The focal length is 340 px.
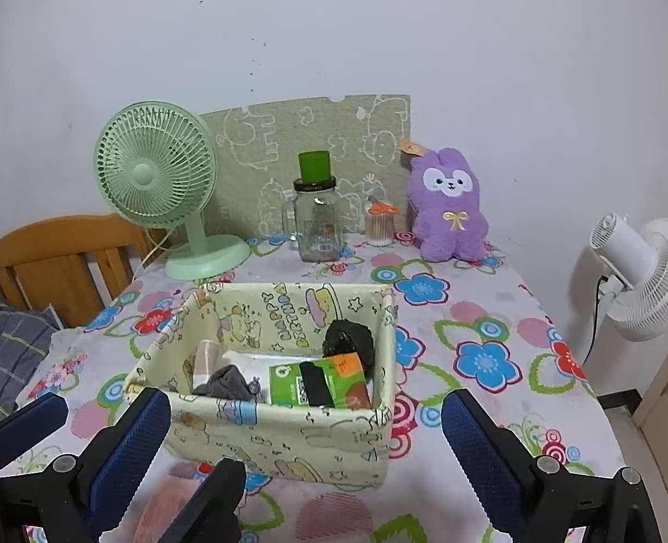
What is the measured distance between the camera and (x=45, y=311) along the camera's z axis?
797 millimetres

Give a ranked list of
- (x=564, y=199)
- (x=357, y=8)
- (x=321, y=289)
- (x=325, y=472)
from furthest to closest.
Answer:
(x=564, y=199)
(x=357, y=8)
(x=321, y=289)
(x=325, y=472)

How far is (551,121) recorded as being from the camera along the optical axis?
56.9 centimetres

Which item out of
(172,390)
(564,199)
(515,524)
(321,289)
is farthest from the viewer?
(564,199)

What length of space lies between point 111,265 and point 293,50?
2.225ft

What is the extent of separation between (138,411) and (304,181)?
19.71 inches

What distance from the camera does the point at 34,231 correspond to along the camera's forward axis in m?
0.710

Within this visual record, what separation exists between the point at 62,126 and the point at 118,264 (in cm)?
41.4

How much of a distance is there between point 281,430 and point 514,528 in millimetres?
171

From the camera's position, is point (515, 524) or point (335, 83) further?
point (335, 83)

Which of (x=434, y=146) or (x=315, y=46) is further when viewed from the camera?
(x=434, y=146)

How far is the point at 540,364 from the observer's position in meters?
0.331

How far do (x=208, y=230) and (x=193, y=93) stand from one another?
0.313m

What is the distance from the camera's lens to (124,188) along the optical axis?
1.491 feet

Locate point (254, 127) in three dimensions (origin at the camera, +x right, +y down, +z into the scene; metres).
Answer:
(-0.153, -0.293, 0.629)

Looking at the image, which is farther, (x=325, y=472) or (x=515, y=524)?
(x=325, y=472)

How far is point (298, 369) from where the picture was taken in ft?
0.832

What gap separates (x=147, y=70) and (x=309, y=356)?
26.78 inches

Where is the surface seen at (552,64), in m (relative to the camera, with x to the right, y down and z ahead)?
(0.471, -0.444, 0.509)

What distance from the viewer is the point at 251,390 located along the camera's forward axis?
0.820 ft

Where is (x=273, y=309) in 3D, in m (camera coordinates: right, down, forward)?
(-0.060, 0.037, 0.331)

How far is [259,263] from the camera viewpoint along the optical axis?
1.994 feet

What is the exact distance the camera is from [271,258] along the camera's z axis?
0.627 m
